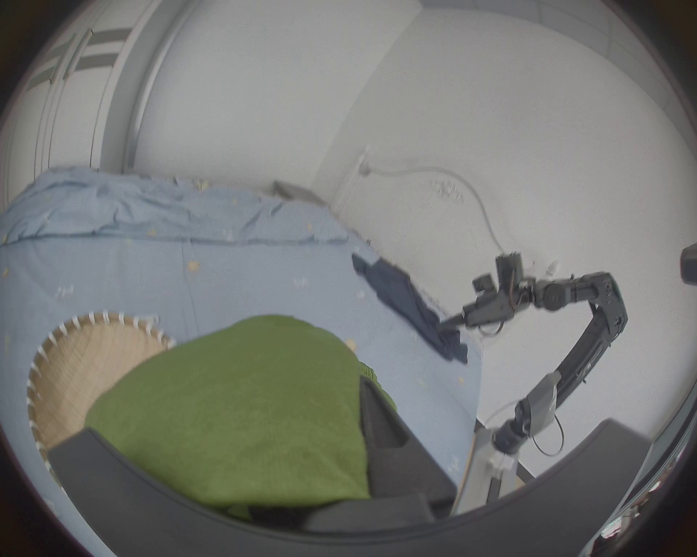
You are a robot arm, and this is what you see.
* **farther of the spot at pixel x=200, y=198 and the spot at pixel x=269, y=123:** The spot at pixel x=269, y=123.
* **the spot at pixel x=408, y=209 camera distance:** 1.094m.
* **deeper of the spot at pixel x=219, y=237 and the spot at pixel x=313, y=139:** The spot at pixel x=313, y=139.
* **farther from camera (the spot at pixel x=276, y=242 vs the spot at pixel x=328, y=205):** The spot at pixel x=328, y=205.
